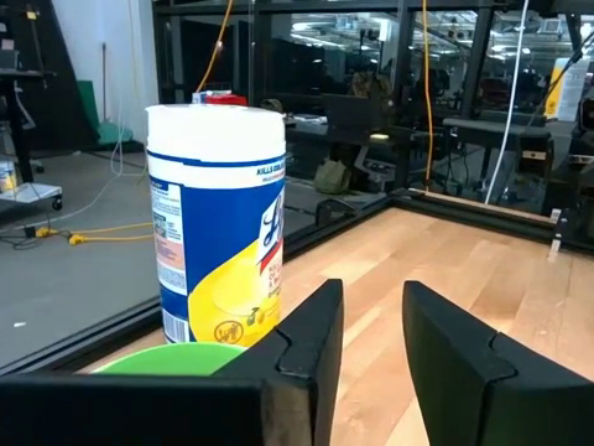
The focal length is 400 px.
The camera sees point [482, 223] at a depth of 72.5 centimeters.
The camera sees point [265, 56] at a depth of 412.3 centimeters.
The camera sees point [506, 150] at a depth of 106.5 centimeters.
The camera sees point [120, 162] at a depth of 479.6 centimeters.
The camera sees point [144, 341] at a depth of 38.6 centimeters.
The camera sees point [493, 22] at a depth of 117.7 centimeters.
